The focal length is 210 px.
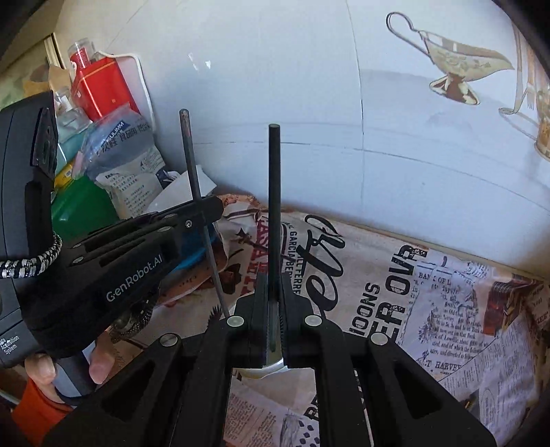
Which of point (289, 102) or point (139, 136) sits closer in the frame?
point (289, 102)

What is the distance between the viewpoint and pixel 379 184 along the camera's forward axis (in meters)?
0.238

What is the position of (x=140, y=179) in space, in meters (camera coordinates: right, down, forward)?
(-0.205, -0.076, 0.289)

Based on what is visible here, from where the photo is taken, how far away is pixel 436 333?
7.83 inches

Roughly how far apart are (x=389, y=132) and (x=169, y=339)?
24.6 cm

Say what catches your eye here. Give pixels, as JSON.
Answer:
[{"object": "slim black round stick", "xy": [274, 206]}]

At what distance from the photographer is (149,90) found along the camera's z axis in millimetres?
287

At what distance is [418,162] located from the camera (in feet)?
0.607

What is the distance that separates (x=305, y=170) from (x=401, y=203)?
140mm

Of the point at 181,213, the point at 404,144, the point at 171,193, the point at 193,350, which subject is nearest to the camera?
the point at 193,350

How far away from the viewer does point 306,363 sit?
0.067 meters

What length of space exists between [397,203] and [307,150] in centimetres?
13.8

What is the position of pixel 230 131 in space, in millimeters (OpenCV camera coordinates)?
(-58, -144, 295)

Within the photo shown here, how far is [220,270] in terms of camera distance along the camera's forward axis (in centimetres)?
33.0

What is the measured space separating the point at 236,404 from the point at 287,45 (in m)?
0.435

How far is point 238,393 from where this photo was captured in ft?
0.731

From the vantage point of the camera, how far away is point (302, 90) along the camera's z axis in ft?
0.643

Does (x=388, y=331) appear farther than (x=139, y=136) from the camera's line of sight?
No
